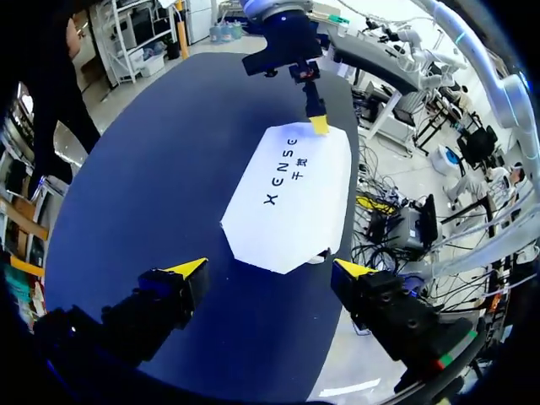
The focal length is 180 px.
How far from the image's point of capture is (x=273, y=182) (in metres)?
0.243

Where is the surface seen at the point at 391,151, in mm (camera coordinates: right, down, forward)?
(1268, -492, 1521)

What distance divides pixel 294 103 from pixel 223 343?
51.8 centimetres

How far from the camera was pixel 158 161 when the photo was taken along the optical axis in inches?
11.70

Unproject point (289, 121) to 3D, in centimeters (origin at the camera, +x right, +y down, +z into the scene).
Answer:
(4.1, -17.3, 37.3)

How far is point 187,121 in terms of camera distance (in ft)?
1.143

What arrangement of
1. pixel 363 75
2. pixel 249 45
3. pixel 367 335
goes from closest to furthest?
pixel 367 335
pixel 363 75
pixel 249 45

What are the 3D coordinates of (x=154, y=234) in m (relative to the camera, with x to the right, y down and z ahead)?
(-0.189, 0.058, 0.241)

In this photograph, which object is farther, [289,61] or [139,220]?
[139,220]

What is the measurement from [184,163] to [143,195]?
0.330ft

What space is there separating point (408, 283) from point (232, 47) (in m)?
3.900

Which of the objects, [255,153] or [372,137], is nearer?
[255,153]

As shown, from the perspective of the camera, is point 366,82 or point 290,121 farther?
point 366,82

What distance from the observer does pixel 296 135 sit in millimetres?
285

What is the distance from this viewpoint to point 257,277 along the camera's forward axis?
23.6 cm

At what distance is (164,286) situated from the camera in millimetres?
62

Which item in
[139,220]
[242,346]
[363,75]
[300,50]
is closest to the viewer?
[300,50]

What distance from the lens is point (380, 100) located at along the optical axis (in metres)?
1.545

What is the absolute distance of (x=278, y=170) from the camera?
0.830 feet

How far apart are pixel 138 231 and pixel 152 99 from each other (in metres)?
0.410

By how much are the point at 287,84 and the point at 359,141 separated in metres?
1.329

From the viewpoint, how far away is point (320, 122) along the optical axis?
25.0cm

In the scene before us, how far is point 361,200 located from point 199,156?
1.132m
